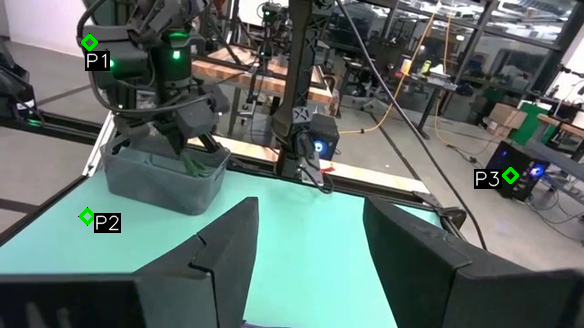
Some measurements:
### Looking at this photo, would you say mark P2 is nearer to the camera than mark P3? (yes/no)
yes

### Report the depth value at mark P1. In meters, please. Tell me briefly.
Roughly 0.36 meters from the viewpoint.

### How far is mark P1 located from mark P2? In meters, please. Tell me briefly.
roughly 0.25 meters

